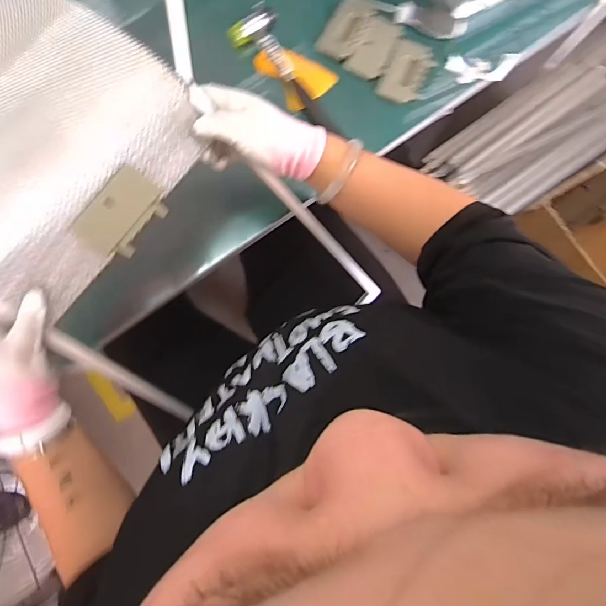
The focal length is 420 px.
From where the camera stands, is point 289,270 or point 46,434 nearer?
point 46,434

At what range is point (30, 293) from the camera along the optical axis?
15.19 inches

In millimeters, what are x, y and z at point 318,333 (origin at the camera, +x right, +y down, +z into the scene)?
(14, 28, 383)

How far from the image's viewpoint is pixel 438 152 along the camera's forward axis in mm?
734

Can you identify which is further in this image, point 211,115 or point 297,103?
point 297,103

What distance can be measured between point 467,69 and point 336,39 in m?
0.185

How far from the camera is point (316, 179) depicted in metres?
0.443

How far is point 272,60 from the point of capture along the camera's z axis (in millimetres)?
557

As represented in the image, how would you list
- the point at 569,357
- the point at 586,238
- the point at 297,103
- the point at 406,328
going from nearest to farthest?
the point at 569,357, the point at 406,328, the point at 297,103, the point at 586,238

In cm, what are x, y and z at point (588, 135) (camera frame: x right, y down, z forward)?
(49.1, -28.9, 73.3)

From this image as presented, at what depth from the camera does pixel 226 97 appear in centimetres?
41.5

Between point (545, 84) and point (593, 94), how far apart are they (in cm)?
8.0

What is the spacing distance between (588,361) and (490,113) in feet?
2.164

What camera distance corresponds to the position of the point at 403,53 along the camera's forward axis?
0.567 metres

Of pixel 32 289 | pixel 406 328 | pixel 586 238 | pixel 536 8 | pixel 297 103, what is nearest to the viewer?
pixel 406 328

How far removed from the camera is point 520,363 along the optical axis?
26.8 centimetres

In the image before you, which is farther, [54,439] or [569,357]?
[54,439]

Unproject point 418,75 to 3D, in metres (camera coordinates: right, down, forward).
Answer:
(0.156, -0.310, 0.571)

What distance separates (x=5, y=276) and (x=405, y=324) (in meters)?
0.365

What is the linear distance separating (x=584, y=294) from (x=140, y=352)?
0.618 metres

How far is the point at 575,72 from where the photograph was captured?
0.732 m

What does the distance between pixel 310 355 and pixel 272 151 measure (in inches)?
8.22

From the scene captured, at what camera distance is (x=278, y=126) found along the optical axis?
1.372 feet
